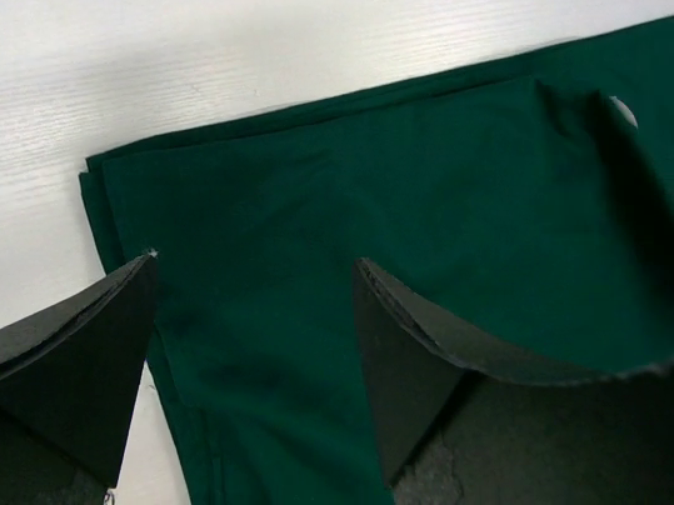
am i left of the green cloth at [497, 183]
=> Yes.
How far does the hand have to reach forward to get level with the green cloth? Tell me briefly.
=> 15.1cm ahead.
